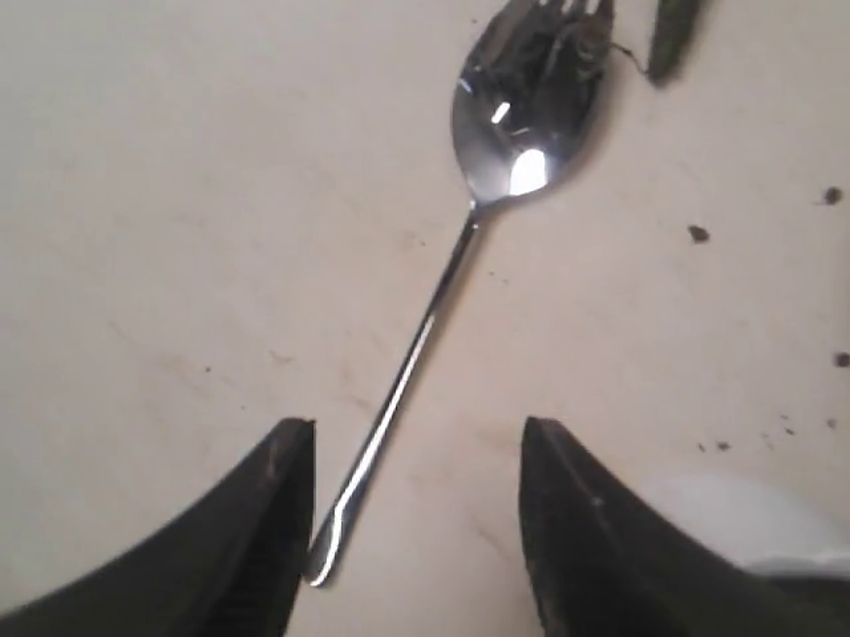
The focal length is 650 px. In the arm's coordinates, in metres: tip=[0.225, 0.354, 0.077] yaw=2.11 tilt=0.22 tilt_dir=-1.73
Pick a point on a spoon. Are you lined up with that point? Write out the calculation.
Spoon: at (438, 292)
Going straight down, the gripper lands at: (462, 336)
Error right in the picture ≈ -0.008 m
Error up in the picture ≈ 0.014 m
Picture right, in the arm's axes = (cos(yaw), sin(yaw)) = (cos(2.11), sin(2.11)) = (-0.513, 0.858)
Picture up, in the arm's axes = (-sin(yaw), cos(yaw)) = (-0.858, -0.513)
Move = error right * picture right + error up * picture up = -0.008 * (-0.513, 0.858) + 0.014 * (-0.858, -0.513) = (-0.008, -0.014) m
New position = tip + move = (0.225, 0.354) + (-0.008, -0.014) = (0.217, 0.340) m
Length of the move = sqrt((-0.008)^2 + (-0.014)^2) = 0.016 m
Lined up (within 0.02 m)? 0.016 < 0.02, so yes
